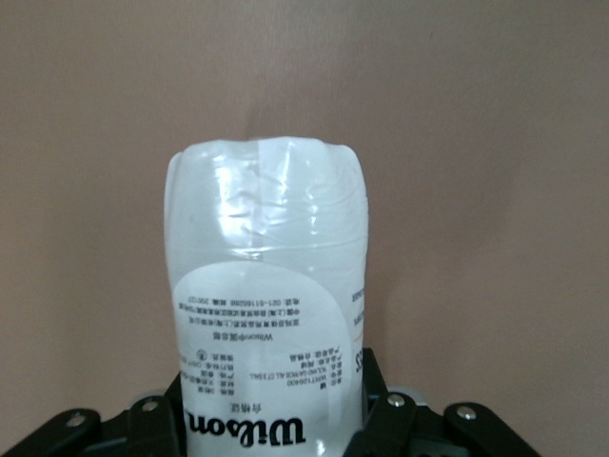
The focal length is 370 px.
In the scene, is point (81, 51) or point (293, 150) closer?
point (293, 150)

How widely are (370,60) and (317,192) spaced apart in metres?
0.114

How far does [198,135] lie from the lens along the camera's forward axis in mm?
205

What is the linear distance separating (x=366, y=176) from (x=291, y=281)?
10.5cm

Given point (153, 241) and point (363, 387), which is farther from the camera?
point (153, 241)

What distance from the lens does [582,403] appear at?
0.703 ft

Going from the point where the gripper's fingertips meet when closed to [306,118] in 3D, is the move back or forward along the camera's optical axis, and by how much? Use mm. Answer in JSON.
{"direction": "forward", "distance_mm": 38}

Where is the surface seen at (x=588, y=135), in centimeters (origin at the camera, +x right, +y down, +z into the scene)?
(15.2, -5.1, 19.7)

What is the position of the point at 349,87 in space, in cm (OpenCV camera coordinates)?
(2.3, -7.7, 19.9)

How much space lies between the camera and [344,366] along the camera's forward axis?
124 mm

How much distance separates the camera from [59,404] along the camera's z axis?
0.730ft

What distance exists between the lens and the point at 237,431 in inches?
4.56

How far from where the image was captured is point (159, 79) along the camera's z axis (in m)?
0.202

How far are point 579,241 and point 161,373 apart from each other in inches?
9.92

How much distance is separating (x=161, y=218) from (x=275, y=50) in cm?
11.3

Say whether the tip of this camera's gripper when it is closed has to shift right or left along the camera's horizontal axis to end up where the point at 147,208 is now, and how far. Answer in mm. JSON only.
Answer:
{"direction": "left", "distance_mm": 80}

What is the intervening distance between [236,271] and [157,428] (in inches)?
1.87

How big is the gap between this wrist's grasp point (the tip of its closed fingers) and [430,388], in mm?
104

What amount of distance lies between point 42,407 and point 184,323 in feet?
0.576

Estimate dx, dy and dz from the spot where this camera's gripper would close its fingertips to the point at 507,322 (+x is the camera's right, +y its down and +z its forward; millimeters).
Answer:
(126, -7, 46)

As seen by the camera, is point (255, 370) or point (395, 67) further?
point (395, 67)

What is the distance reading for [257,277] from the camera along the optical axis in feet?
0.379

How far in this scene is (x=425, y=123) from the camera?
20.0 centimetres

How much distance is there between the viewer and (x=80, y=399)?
0.222 metres

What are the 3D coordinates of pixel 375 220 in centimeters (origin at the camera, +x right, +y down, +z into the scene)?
(3.8, -0.5, 20.6)
